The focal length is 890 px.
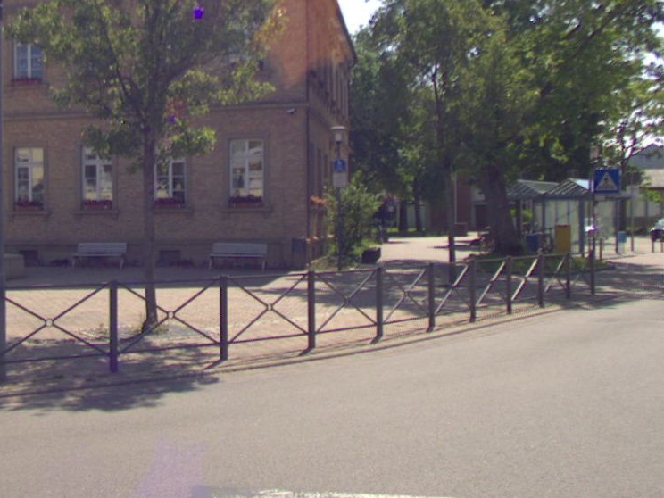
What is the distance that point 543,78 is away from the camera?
30444 millimetres

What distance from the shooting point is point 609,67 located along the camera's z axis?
2821cm

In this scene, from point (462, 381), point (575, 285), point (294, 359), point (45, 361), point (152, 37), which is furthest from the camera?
point (575, 285)

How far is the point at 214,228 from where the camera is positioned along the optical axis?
2813cm

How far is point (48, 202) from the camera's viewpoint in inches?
1128

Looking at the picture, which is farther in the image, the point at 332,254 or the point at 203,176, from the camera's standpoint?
the point at 332,254

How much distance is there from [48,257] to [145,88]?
17884 millimetres

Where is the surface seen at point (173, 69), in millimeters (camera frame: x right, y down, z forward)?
(-2264, -2515, 12595)

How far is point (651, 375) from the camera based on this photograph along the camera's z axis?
1014cm

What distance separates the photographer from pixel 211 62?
41.0 feet

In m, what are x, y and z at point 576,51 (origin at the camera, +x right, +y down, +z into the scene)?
(7.04, -5.75, 28.67)

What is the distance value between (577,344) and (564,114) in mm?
18650

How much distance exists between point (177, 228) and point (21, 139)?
620 centimetres

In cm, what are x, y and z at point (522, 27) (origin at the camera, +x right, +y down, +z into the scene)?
(492, -577, 2533)

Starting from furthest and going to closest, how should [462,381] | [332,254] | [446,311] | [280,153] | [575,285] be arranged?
[332,254]
[280,153]
[575,285]
[446,311]
[462,381]

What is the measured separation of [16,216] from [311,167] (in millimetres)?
10194

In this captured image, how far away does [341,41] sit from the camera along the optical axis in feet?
136

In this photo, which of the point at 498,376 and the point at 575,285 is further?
the point at 575,285

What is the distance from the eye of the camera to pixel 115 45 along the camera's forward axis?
45.2 ft

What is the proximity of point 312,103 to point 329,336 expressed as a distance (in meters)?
19.1

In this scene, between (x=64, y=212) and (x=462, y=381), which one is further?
(x=64, y=212)

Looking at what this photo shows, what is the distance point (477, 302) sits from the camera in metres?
18.4

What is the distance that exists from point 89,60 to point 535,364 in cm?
719
